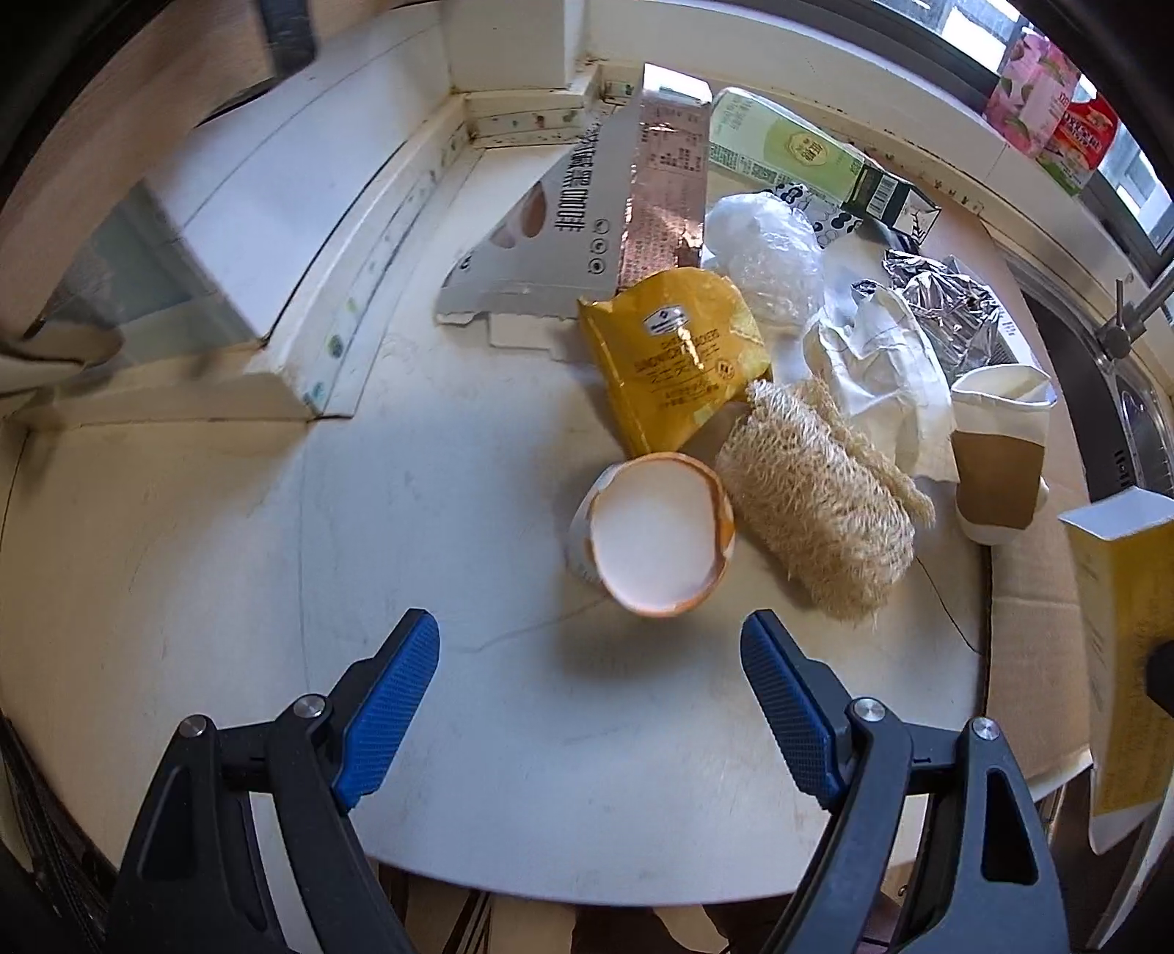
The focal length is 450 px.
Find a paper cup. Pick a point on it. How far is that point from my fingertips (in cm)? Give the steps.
Where the fingertips would meet: at (583, 614), depth: about 13.1 cm
Paper cup: at (654, 536), depth: about 14.1 cm
Forward = object depth - fingertip depth = 14.1 - 13.1 = 1.0 cm
Right of the fingertips: about 2.2 cm
Down from the fingertips: about -2.2 cm
Total distance = sqrt(forward^2 + right^2 + down^2) = sqrt(1.0^2 + 2.2^2 + (-2.2)^2) = 3.3 cm
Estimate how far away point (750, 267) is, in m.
0.180
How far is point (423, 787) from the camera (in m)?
0.134
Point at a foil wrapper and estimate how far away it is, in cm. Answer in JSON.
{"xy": [947, 301], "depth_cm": 15.7}
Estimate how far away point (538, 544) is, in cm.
16.5
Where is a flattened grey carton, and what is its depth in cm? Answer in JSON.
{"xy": [580, 221], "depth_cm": 16.7}
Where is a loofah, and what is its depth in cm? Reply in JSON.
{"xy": [822, 507], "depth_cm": 12.7}
